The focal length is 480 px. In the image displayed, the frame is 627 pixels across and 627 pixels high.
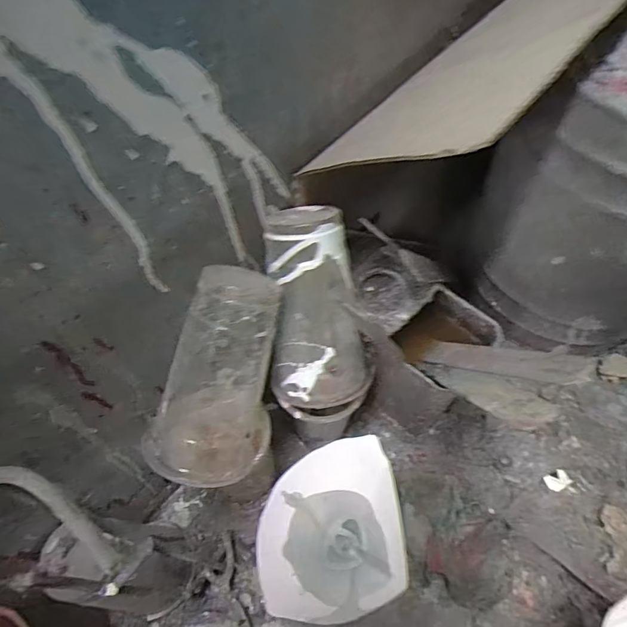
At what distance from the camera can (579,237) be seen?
453 millimetres

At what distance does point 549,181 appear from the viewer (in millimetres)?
445

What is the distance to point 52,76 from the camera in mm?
210

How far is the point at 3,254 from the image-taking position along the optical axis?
237 millimetres

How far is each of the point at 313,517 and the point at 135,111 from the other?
332mm

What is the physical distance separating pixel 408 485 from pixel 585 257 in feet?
0.994

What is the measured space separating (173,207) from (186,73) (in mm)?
82

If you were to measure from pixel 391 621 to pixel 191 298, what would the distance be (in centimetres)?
37.5

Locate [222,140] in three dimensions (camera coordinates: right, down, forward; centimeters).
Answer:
(-5.9, -11.2, 31.0)

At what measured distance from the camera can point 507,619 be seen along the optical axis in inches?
19.19

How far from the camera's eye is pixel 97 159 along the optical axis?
0.249 metres

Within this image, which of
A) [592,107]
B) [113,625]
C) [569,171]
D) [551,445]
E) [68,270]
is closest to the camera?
[68,270]

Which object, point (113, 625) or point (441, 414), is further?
point (441, 414)

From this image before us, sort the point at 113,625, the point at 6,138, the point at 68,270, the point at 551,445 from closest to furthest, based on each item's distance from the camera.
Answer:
the point at 6,138 → the point at 68,270 → the point at 113,625 → the point at 551,445

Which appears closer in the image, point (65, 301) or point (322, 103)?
point (65, 301)

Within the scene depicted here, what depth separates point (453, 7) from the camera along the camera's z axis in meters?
0.440

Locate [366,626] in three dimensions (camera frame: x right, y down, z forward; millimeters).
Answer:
(52, 308, 471)

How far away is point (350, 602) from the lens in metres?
0.349

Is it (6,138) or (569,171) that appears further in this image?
(569,171)

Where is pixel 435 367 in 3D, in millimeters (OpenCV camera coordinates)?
(115, 51, 452)

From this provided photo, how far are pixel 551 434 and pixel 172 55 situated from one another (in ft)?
1.745

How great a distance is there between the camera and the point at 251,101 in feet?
1.021

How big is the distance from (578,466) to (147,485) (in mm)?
477
